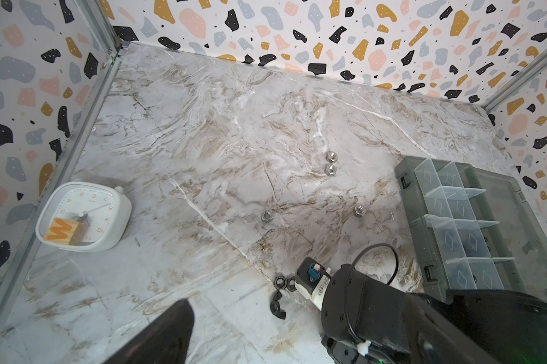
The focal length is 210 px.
To bring the white square clock seen at <82, 218> into line with the stationary gripper, toward which side of the picture should it be moved? Answer: right
Moving left or right — which one takes the gripper away from the wooden block seen at <63, 230>? Answer: right
Would a 4.3in forward shift leave the gripper's fingertips short of the wooden block seen at <63, 230>? Answer yes or no. Answer: yes
